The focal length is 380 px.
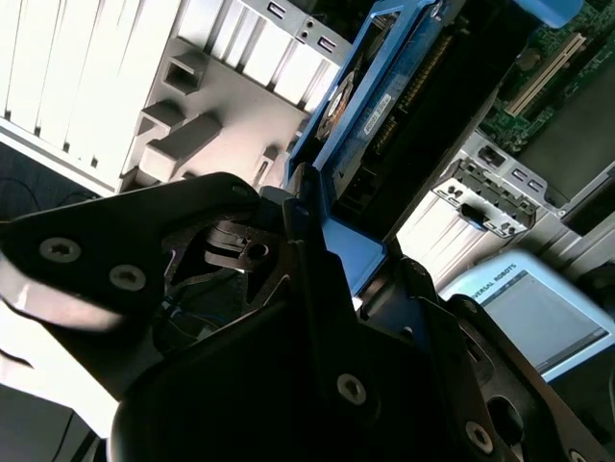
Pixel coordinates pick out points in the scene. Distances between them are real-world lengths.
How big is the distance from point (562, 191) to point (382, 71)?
0.771 feet

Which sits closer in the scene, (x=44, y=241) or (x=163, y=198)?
(x=44, y=241)

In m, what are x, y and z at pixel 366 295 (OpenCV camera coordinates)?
(0.022, 0.024, 0.136)

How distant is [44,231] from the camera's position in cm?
6.9

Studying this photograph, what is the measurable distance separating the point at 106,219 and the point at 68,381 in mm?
31

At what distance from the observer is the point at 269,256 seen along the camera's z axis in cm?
11.4

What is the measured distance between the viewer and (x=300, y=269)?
0.09 metres

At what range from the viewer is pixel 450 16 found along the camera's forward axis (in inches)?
4.61

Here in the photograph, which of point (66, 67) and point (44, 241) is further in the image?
point (66, 67)

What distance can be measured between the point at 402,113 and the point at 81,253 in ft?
0.34

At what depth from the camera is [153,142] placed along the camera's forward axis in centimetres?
33.0

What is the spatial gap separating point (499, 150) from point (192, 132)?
0.960 feet

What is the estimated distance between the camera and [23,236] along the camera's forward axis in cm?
6.6

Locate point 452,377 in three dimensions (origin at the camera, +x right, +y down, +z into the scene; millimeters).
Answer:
(31, 32, 81)

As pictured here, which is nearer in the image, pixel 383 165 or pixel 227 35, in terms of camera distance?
pixel 383 165

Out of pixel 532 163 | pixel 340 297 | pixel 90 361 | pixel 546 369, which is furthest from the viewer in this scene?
pixel 546 369

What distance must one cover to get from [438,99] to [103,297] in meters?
0.11

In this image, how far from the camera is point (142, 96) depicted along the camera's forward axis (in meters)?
0.45

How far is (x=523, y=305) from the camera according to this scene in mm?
500

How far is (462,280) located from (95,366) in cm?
48.9

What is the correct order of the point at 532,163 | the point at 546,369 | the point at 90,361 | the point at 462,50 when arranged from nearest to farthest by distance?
the point at 90,361 < the point at 462,50 < the point at 532,163 < the point at 546,369

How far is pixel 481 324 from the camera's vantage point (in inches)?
4.48

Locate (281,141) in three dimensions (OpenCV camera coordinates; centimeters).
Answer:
(-3.0, -10.4, 45.3)
